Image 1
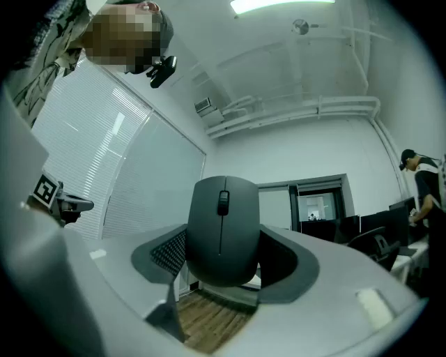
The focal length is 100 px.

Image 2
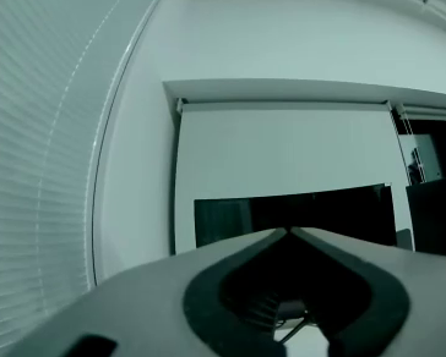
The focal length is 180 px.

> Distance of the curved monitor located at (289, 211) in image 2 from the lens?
0.49 metres
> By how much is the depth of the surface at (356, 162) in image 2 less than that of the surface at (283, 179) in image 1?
0.57 metres
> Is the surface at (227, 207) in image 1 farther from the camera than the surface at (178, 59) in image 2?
no
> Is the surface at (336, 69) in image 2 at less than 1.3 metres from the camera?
yes
